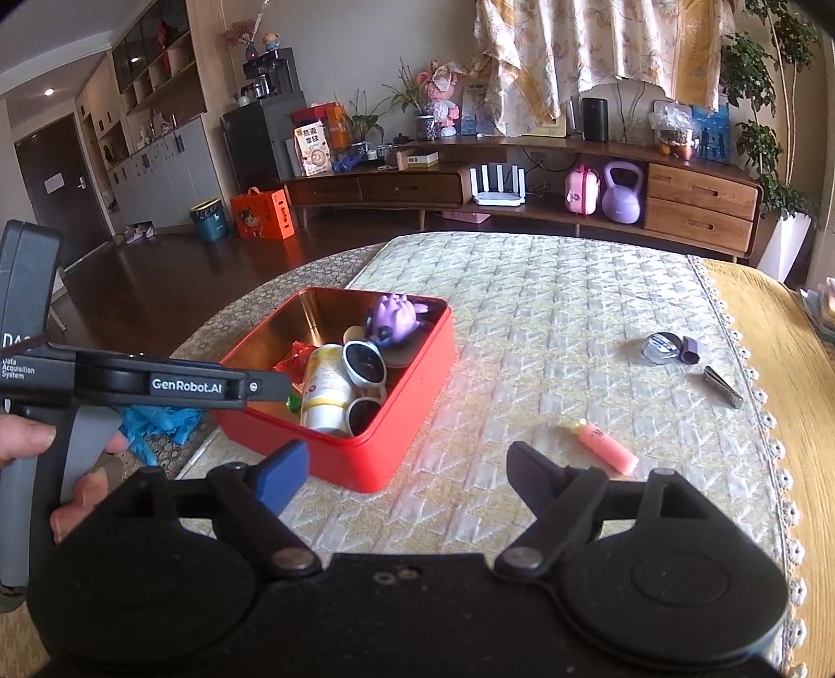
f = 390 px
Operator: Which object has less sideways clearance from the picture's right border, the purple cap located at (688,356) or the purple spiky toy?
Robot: the purple cap
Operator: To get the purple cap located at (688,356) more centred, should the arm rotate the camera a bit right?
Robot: yes
